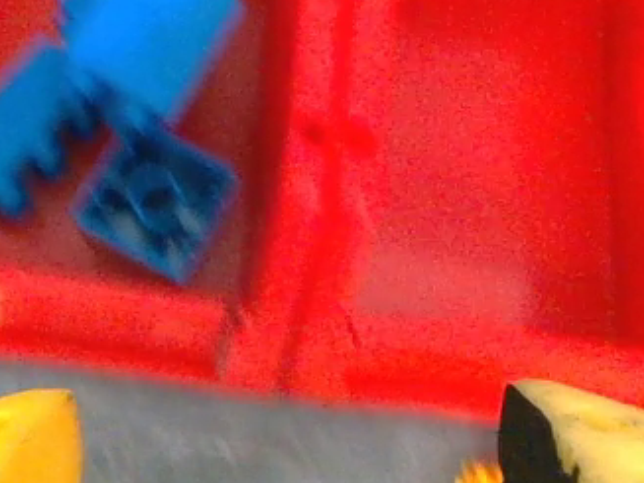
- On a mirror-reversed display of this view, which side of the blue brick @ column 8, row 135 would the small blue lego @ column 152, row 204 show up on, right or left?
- left
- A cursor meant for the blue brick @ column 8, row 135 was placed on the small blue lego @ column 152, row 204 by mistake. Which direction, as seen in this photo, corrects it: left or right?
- left
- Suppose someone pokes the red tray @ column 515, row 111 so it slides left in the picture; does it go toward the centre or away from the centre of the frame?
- toward the centre
